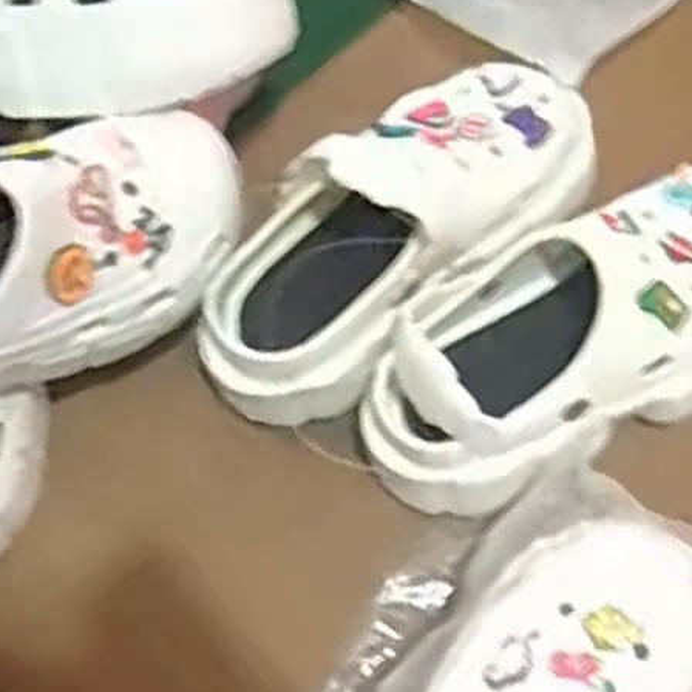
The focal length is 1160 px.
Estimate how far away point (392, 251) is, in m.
0.59
